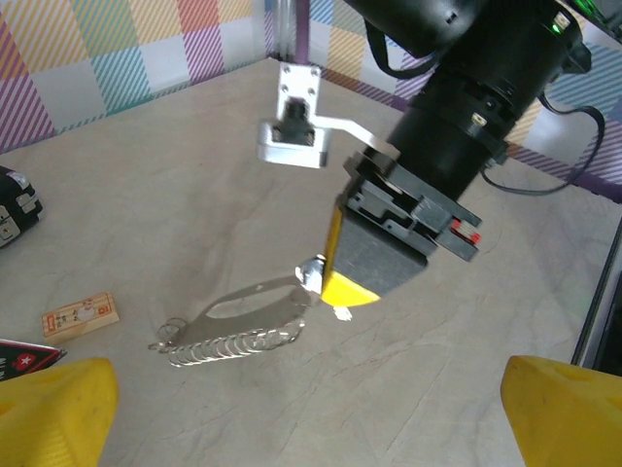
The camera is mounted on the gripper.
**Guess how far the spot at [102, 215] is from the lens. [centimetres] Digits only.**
45.6

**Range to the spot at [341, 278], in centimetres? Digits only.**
22.9

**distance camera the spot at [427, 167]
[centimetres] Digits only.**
20.6

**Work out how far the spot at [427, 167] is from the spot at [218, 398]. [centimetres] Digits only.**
24.7

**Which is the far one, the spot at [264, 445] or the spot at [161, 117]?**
spot at [161, 117]

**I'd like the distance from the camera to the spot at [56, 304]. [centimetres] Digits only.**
36.7

